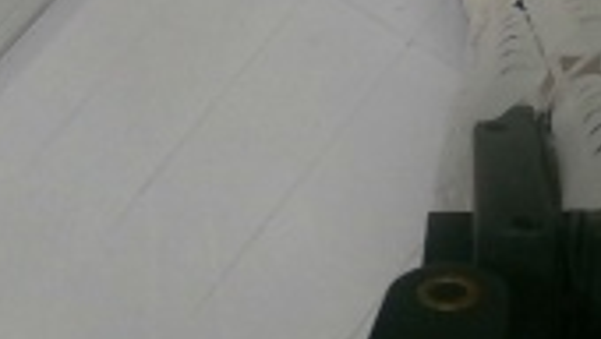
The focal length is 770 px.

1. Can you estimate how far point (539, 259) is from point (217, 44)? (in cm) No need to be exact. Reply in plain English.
Around 12 cm.
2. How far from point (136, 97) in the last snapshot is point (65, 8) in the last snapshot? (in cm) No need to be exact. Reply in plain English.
Around 4 cm, point to point.
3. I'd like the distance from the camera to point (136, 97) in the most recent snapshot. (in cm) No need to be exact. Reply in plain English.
It's 19 cm away.
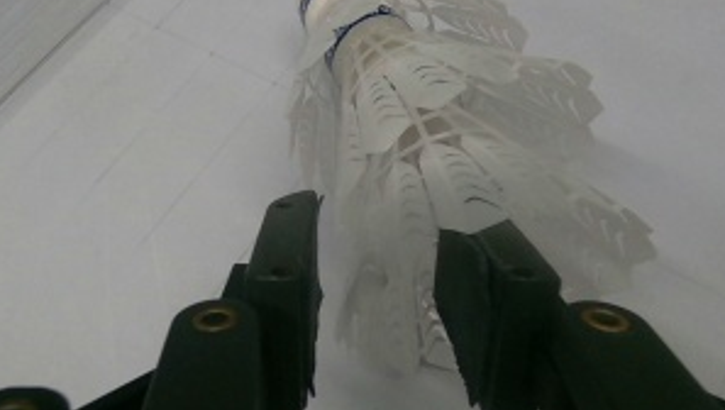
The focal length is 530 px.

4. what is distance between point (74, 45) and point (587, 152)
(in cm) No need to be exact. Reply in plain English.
My estimate is 19 cm.
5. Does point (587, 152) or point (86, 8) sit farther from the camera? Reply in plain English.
Point (86, 8) lies farther out.
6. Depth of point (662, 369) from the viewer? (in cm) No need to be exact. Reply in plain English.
It's about 6 cm away.
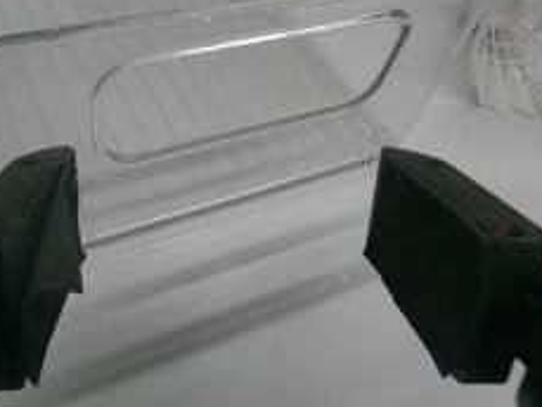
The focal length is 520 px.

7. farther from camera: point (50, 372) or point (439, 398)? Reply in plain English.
Looks like point (439, 398).
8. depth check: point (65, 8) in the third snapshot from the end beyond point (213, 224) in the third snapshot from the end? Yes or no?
Yes
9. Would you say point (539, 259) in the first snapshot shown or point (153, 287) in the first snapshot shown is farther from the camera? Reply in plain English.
Point (153, 287) in the first snapshot shown lies farther out.
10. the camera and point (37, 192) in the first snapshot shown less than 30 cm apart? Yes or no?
Yes
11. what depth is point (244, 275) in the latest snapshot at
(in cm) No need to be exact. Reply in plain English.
Estimated at 16 cm.
